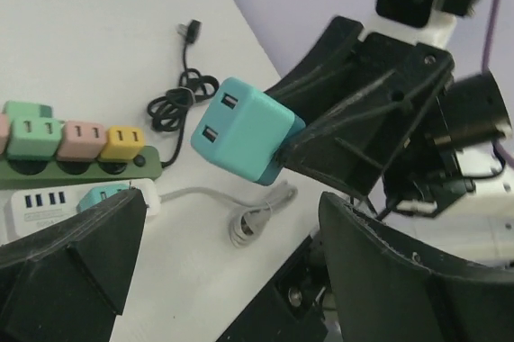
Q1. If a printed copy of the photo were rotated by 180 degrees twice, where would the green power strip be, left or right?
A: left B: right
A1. A

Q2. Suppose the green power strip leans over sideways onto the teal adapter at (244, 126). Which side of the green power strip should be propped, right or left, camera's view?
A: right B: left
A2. A

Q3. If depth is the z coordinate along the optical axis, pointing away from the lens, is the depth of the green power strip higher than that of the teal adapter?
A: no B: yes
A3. B

